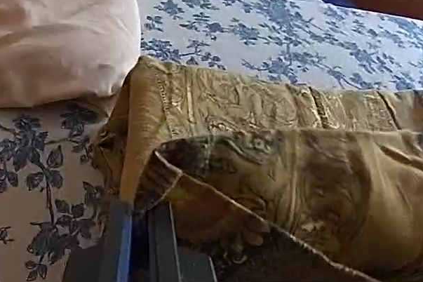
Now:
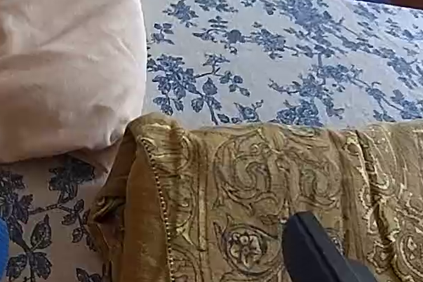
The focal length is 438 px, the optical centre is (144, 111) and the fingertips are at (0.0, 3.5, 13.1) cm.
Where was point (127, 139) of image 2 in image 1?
[125, 87]
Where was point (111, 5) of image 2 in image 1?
out of view
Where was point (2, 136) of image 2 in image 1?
[24, 85]
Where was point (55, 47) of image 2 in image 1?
[67, 22]
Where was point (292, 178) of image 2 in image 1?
[255, 101]
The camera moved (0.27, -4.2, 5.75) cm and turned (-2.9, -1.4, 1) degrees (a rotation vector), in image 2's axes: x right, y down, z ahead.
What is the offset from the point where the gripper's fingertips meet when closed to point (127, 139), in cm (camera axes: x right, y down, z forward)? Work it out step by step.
In image 1: (125, 87)
Lens distortion: small
With the camera's turn undone = (125, 87) rotated by (2.9, 1.4, -1) degrees = (135, 65)
Parallax in y = 65 - 139 = -74 px
Pixels from centre = 65 - 111 = -46 px
Depth = (focal length × move down - pixels from centre × move ahead) / parallax = (438 × (-4.2) - (-46) × 5.75) / (-74) = (-1839.6 - (-264.5)) / (-74) = -1575.1 / (-74) = 21.3 cm
Right of the camera = (x - centre x) × depth / focal length = (127 - 144) × 21.3 / 438 = -0.8 cm
Down from the camera = (y - centre y) × depth / focal length = (139 - 111) × 21.3 / 438 = 1.4 cm
Offset = (right, down, depth) - fingertips = (-0.8, 1.4, 21.3) - (0.0, 3.5, 13.1) = (-0.8, -2.1, 8.2) cm
Would the fingertips close on that exact spot? no
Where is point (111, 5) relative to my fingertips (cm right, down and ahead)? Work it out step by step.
In image 1: out of view, so can't triangulate
Depth by eye ≈ 30.4 cm
Right of the camera = (x - centre x) × depth / focal length = (111 - 144) × 30.4 / 438 = -2.3 cm
Down from the camera = (y - centre y) × depth / focal length = (5 - 111) × 30.4 / 438 = -7.4 cm
Offset = (right, down, depth) - fingertips = (-2.3, -7.4, 30.4) - (0.0, 3.5, 13.1) = (-2.3, -10.9, 17.3) cm
Would the fingertips close on that exact spot? no
